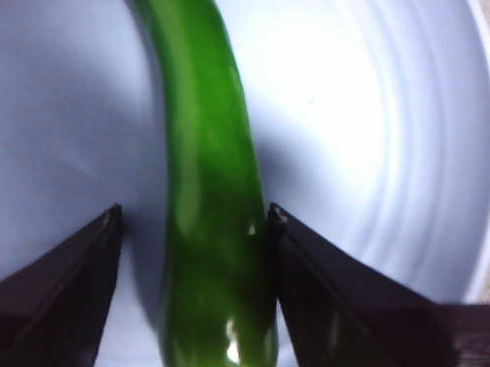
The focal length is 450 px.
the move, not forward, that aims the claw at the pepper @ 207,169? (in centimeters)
0.3cm to the right and 2.1cm up
